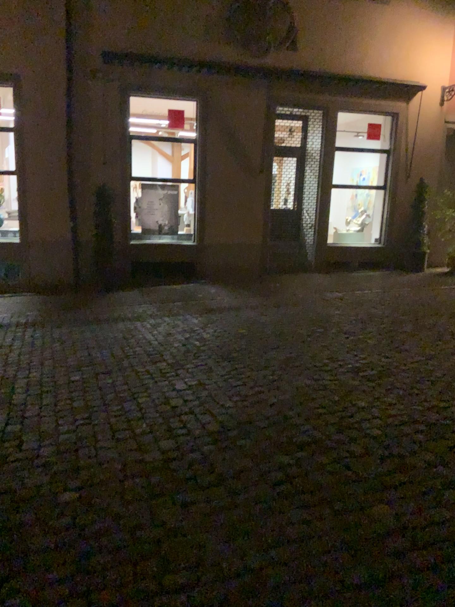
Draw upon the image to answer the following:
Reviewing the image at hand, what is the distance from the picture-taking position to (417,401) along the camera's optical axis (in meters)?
4.09

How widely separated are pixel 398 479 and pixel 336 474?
1.14 ft

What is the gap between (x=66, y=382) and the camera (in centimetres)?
472

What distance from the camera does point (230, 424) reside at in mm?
3727

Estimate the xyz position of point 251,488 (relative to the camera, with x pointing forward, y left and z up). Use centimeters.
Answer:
(283, -14, -108)

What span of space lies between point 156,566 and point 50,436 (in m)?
1.66

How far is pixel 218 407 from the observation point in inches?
160

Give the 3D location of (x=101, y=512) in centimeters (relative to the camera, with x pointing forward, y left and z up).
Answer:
(264, 66, -113)

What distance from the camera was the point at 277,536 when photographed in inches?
94.7

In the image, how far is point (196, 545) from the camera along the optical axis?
7.71 feet

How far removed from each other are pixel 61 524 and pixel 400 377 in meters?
3.29

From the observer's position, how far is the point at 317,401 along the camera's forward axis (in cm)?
417

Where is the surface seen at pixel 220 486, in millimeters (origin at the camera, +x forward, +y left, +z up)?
(2863, 35, -1077)

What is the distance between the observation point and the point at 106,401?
4246mm

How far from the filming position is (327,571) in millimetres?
2166
